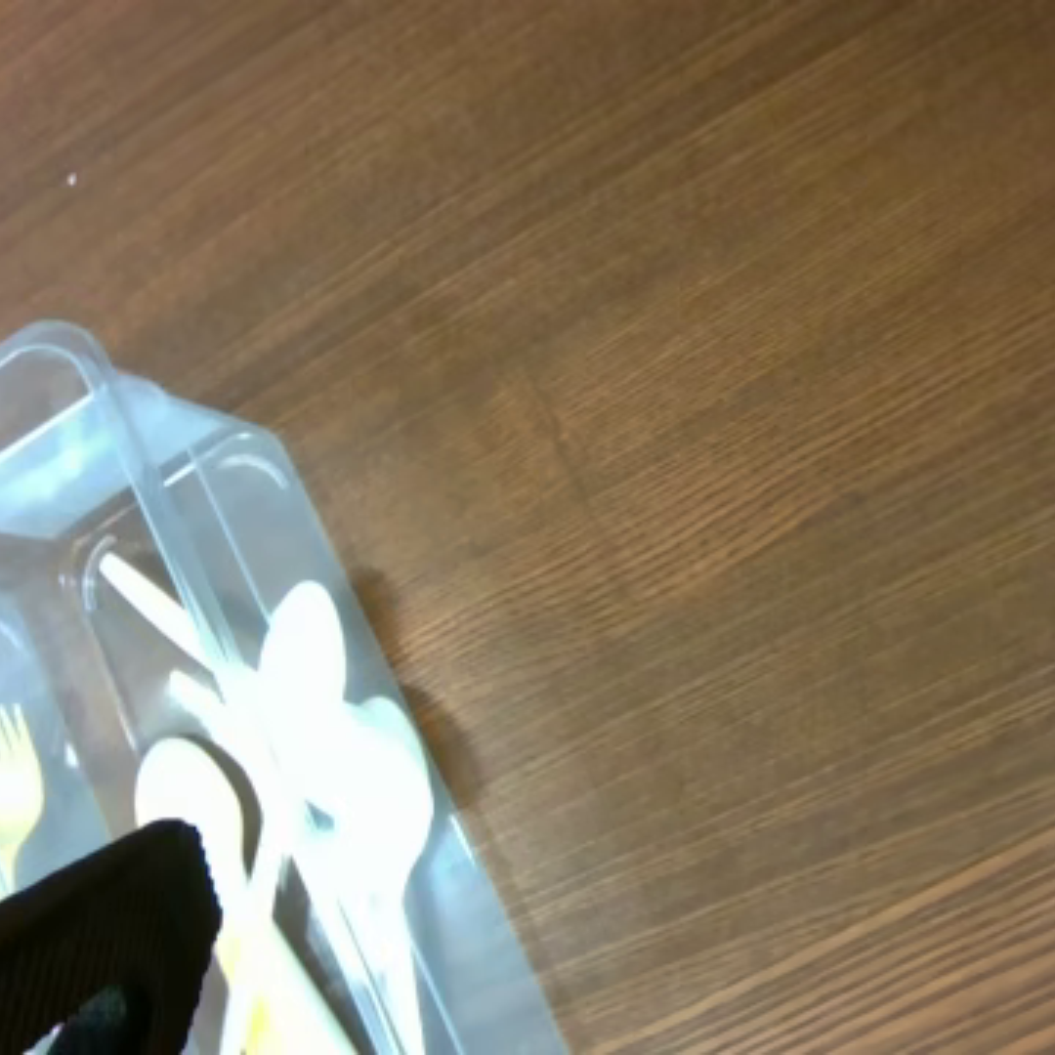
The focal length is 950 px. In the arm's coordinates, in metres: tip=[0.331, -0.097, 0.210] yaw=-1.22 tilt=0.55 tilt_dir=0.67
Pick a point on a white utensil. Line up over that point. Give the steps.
White utensil: at (183, 789)
Spot straight below the gripper: (802, 692)
Gap right in the image ≈ -0.227 m
Gap up in the image ≈ -0.041 m
Image right, in the arm's axes = (cos(yaw), sin(yaw)) = (cos(-1.22), sin(-1.22)) = (0.344, -0.939)
Image up, in the arm's axes = (-sin(yaw), cos(yaw)) = (0.939, 0.344)
Move = gap right × image right + gap up × image up = -0.227 × (0.344, -0.939) + (-0.041) × (0.939, 0.344) = (-0.117, 0.199) m
New position = tip + move = (0.331, -0.097) + (-0.117, 0.199) = (0.214, 0.102) m
Length of the move = √((-0.117)² + 0.199²) = 0.231 m
Lined up to begin with (within 0.02 m)? 0.231 ≥ 0.02, so no
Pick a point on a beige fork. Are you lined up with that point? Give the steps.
Beige fork: at (7, 775)
Spot straight below the gripper: (802, 692)
Gap right in the image ≈ -0.314 m
Gap up in the image ≈ -0.040 m
Image right, in the arm's axes = (cos(yaw), sin(yaw)) = (cos(-1.22), sin(-1.22)) = (0.344, -0.939)
Image up, in the arm's axes = (-sin(yaw), cos(yaw)) = (0.939, 0.344)
Move = gap right × image right + gap up × image up = -0.314 × (0.344, -0.939) + (-0.040) × (0.939, 0.344) = (-0.146, 0.281) m
New position = tip + move = (0.331, -0.097) + (-0.146, 0.281) = (0.185, 0.184) m
Length of the move = √((-0.146)² + 0.281²) = 0.317 m
Lined up (within 0.02 m)? 0.317 ≥ 0.02, so no
